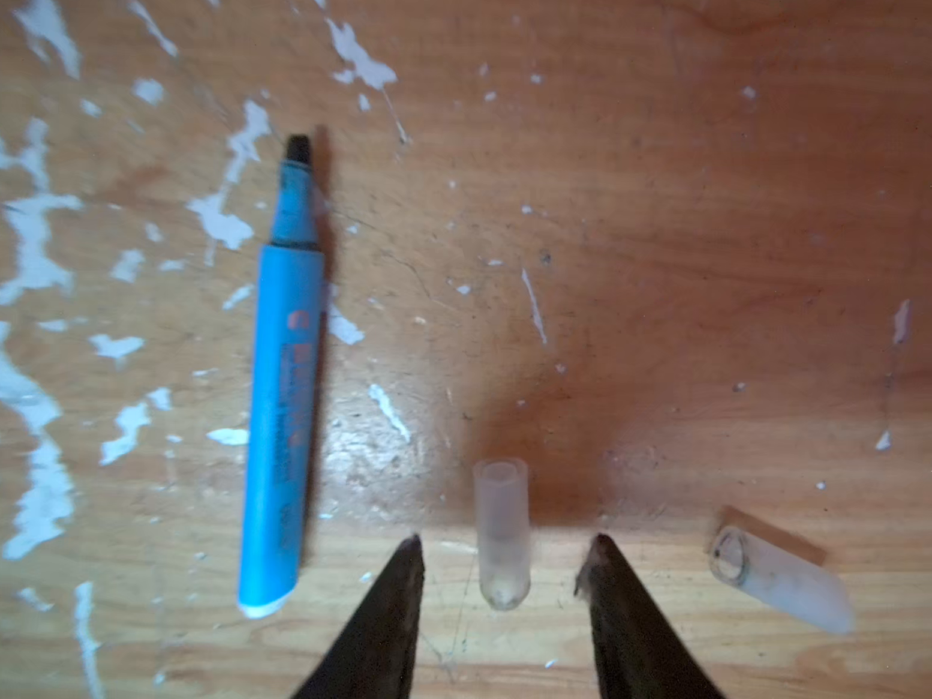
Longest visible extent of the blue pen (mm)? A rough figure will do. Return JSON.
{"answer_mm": 123}
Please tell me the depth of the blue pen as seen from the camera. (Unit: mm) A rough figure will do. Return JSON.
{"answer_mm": 104}
